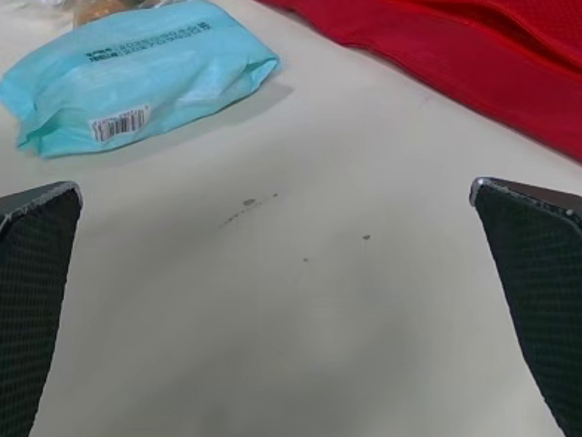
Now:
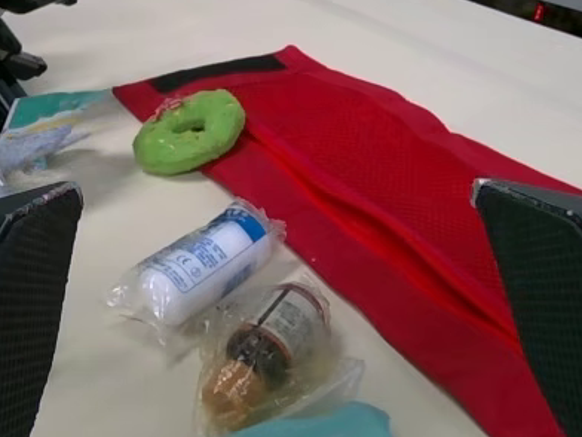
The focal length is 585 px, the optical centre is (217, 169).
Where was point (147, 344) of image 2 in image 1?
[35, 18]
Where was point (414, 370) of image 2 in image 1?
[267, 5]
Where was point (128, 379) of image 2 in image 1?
[20, 38]
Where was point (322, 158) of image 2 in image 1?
out of view
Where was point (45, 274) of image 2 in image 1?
on the gripper
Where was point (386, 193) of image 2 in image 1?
out of view
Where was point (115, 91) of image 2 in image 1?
out of view
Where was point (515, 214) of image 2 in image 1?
on the gripper
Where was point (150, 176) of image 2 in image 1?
out of view
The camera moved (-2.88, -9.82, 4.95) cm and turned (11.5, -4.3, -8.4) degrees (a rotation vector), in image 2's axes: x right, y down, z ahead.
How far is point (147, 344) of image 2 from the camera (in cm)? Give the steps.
Match in image 1: (35, 18)
Lens distortion: small
With the camera's turn undone = (35, 18) rotated by (-11.5, 4.3, 8.4) degrees = (102, 120)
Parallax in y = 120 - 344 = -224 px
Pixels from centre = 120 - 169 = -49 px
Depth = (focal length * move down - pixels from centre * move ahead) / parallax = (585 * (-9.82) - (-49) * 4.95) / (-224) = (-5744.7 - (-242.55)) / (-224) = -5502.15 / (-224) = 24.6 cm
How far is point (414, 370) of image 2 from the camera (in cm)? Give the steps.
Match in image 1: (267, 5)
Lens distortion: small
With the camera's turn undone = (267, 5) rotated by (-11.5, 4.3, 8.4) degrees = (324, 137)
Parallax in y = 137 - 370 = -233 px
Pixels from centre = 137 - 169 = -32 px
Depth = (focal length * move down - pixels from centre * move ahead) / parallax = (585 * (-9.82) - (-32) * 4.95) / (-233) = (-5744.7 - (-158.4)) / (-233) = -5586.3 / (-233) = 24.0 cm
